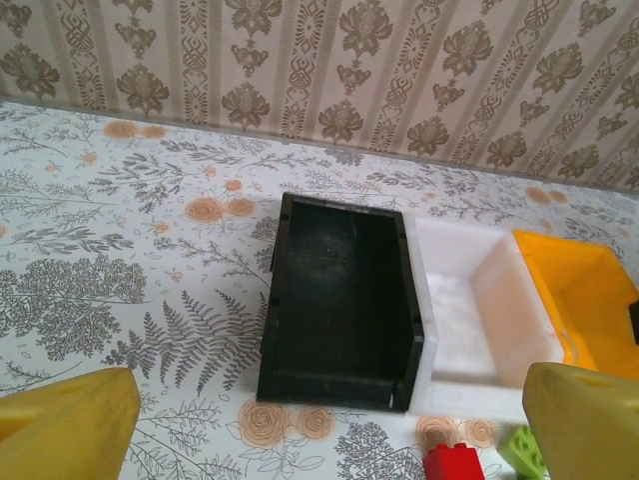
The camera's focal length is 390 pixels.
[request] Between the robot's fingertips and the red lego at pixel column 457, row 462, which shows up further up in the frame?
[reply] The robot's fingertips
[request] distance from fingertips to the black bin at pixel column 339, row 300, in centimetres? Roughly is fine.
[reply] 30cm
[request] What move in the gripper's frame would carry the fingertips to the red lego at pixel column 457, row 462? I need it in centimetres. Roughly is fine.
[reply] Right by 10cm, down by 20cm, forward by 12cm
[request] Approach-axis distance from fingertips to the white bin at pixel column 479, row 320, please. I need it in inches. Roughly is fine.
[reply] 11in
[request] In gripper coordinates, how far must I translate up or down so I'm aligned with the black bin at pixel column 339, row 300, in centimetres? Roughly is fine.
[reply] Down by 15cm
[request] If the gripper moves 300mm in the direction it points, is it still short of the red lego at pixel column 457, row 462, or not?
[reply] No
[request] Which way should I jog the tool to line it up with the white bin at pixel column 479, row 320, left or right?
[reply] Right
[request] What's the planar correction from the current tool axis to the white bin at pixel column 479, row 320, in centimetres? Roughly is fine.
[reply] Right by 17cm, down by 19cm
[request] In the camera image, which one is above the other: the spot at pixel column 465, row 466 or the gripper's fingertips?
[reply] The gripper's fingertips
